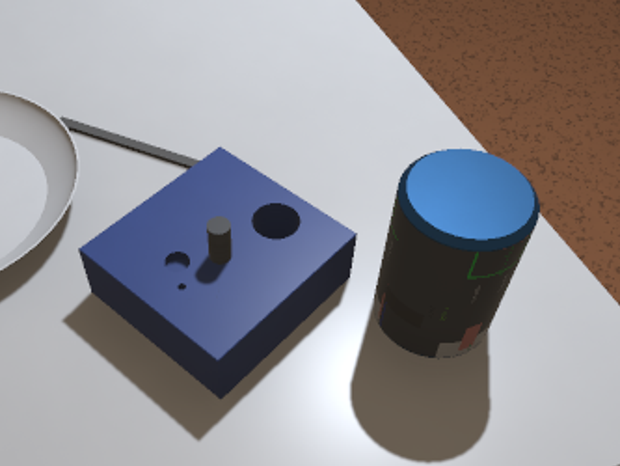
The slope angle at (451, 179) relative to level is 0°.
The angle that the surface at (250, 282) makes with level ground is 0°.
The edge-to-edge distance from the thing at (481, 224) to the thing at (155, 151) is 13.3 cm.
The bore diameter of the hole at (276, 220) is 3.1 cm.
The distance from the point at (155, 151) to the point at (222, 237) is 16.7 cm.
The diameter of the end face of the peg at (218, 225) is 1.4 cm.
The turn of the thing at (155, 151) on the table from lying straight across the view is 22°.
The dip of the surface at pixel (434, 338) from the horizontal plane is 90°.
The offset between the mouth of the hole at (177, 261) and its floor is 0.7 cm.
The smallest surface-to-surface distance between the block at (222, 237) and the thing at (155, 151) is 1.1 cm.
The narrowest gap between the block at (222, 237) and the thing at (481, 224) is 2.0 cm.
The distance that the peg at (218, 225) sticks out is 2.7 cm.
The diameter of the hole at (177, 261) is 1.6 cm.
